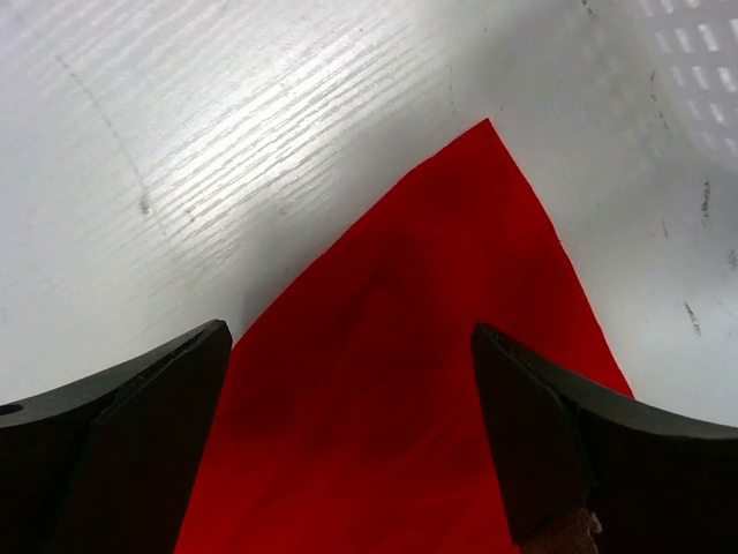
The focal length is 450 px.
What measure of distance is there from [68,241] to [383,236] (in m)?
0.108

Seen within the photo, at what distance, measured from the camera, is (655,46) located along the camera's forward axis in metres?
0.141

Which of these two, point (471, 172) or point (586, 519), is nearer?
point (586, 519)

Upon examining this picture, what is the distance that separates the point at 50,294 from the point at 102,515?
109 millimetres

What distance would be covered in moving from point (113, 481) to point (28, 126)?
0.123m

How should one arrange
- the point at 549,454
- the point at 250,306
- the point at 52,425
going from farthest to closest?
the point at 250,306 → the point at 549,454 → the point at 52,425

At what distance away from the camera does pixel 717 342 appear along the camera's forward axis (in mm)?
172

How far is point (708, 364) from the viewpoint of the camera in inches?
6.89

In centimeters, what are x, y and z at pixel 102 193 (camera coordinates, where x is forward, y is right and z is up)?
(15.0, -8.9, 3.0)

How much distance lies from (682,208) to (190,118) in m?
0.170

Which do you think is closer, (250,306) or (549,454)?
(549,454)

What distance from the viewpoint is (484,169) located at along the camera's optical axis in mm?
151

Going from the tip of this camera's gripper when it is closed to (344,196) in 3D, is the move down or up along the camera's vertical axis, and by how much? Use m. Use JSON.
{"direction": "up", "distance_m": 0.046}

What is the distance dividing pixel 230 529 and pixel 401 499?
7.3 centimetres

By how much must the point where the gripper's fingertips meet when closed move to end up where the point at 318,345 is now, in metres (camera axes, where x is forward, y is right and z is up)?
(0.017, -0.012, -0.006)

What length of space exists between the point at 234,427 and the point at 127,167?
10.0 centimetres

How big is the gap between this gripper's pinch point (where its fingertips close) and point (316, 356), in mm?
24

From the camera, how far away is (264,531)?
0.188 m

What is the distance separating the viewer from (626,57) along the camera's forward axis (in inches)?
5.62

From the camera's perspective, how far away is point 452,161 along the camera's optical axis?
0.491 feet

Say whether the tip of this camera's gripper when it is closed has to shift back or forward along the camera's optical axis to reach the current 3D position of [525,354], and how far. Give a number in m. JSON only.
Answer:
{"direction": "back", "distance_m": 0.037}

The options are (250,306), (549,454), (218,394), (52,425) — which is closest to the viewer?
(52,425)

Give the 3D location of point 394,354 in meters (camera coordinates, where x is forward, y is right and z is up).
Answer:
(0.168, 0.009, -0.026)

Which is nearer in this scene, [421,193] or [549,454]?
[549,454]

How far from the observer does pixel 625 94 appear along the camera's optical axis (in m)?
0.146

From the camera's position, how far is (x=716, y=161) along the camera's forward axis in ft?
0.500

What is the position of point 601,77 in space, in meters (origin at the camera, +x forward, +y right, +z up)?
(0.144, 0.075, 0.066)
